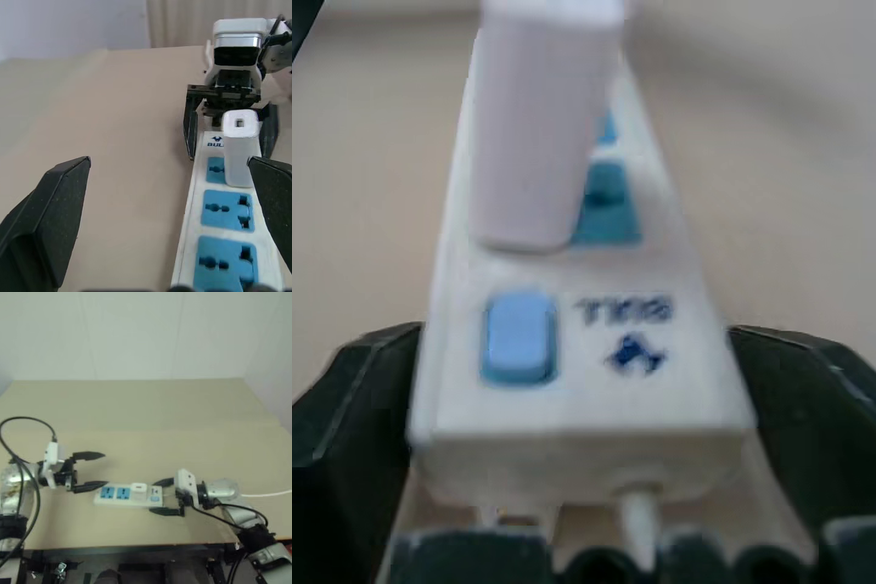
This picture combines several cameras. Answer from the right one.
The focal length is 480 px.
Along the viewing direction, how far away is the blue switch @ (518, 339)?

The blue switch @ (518, 339) sits about 8.0 centimetres away.

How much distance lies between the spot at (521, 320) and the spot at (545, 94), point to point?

Looks like 3.7 centimetres.

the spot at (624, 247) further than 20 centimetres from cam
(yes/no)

No

